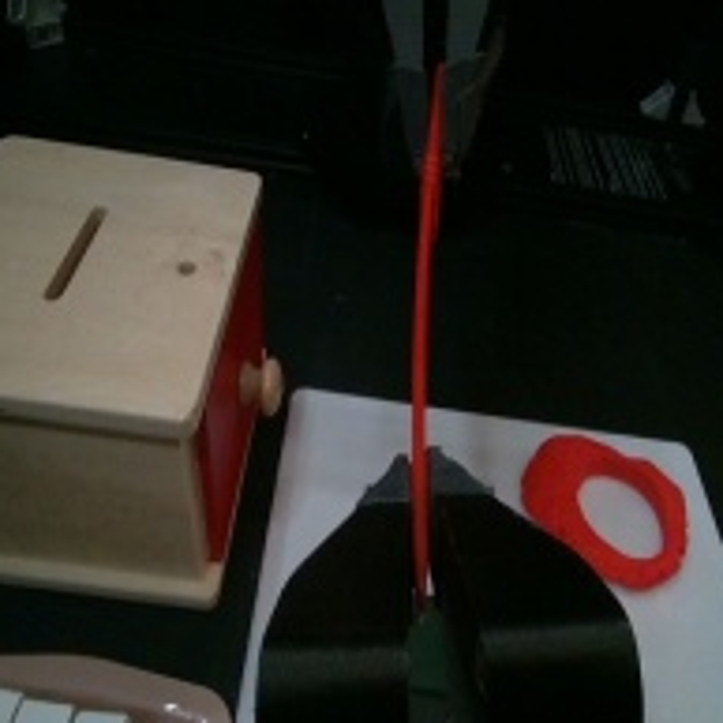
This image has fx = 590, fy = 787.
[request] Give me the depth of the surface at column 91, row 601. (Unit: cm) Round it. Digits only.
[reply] 30
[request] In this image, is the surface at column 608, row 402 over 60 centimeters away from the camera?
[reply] nope
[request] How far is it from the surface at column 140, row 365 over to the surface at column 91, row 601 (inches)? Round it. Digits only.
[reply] 4
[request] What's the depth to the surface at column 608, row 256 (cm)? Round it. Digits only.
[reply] 52
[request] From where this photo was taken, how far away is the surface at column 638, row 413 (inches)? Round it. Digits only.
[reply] 16
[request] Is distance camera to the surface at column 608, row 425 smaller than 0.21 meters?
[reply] nope
